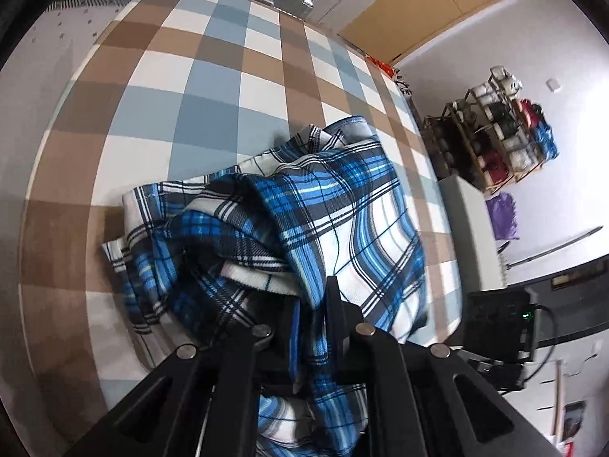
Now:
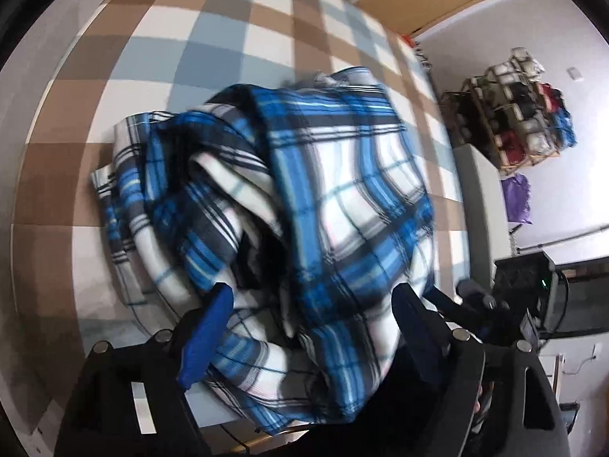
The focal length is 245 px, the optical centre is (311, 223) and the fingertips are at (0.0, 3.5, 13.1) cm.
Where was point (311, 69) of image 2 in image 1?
[304, 122]
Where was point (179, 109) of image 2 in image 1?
[182, 172]
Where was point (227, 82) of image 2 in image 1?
[225, 140]
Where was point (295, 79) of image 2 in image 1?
[289, 133]
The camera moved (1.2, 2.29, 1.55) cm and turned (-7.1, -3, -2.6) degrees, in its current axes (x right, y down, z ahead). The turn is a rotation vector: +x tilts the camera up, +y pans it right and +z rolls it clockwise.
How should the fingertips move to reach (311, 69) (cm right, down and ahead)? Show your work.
Same point in image 1: (304, 122)
Lens distortion: too large to triangulate
Depth by eye ≈ 26.2 cm
Right of the camera ≈ 0.0 cm
Down from the camera ≈ -19.2 cm
From the fingertips = (right, down, depth) − fingertips = (0.0, -19.2, 26.2) − (0.0, 3.5, 13.1) = (0.0, -22.7, 13.1) cm
Between the fingers? no
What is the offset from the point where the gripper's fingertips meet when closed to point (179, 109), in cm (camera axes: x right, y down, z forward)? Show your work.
Same point in image 1: (182, 172)
Lens distortion: too large to triangulate
Depth by eye ≈ 16.1 cm
Right of the camera ≈ -10.6 cm
Down from the camera ≈ -9.2 cm
From the fingertips = (right, down, depth) − fingertips = (-10.6, -9.2, 16.1) − (0.0, 3.5, 13.1) = (-10.6, -12.7, 3.0) cm
Between the fingers? no
